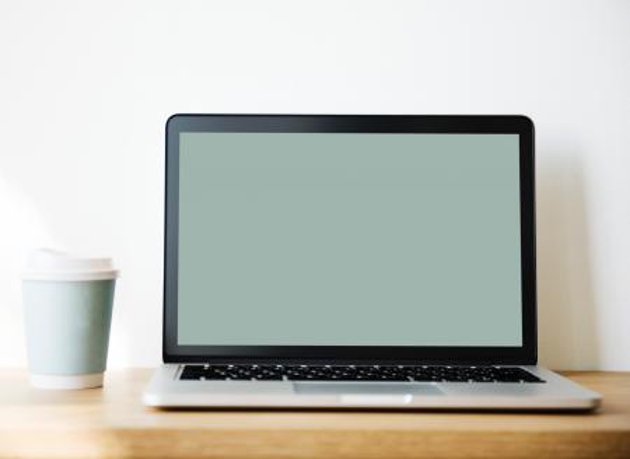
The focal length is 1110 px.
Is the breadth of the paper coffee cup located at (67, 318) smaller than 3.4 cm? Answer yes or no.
No.
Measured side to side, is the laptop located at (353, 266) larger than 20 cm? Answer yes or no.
Yes.
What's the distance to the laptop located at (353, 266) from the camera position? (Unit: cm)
95.9 cm.
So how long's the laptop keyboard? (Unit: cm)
29.1 cm.
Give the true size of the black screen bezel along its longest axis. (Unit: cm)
31.5 cm.
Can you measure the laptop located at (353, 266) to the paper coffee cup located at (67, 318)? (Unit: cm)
24.4 cm.
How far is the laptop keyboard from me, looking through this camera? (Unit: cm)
90.0 cm.
